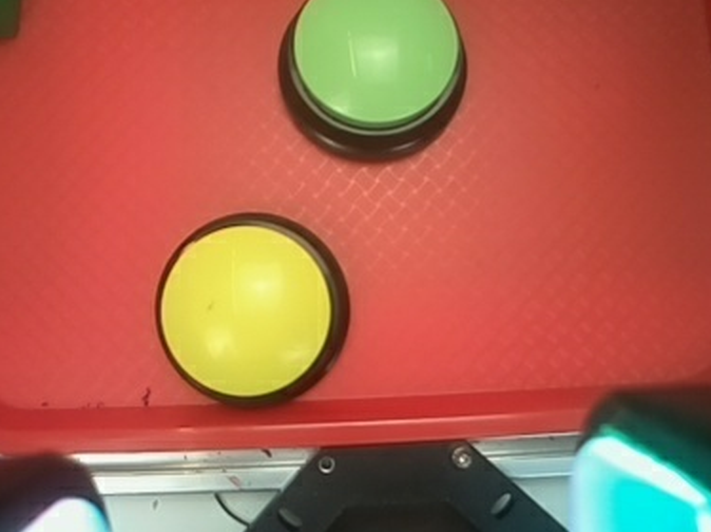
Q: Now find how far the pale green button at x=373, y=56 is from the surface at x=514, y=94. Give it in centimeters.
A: 7.7 centimeters
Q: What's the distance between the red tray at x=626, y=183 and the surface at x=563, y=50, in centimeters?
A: 7.3 centimeters
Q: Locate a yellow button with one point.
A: x=249, y=308
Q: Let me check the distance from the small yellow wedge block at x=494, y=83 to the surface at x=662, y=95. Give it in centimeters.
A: no small yellow wedge block visible
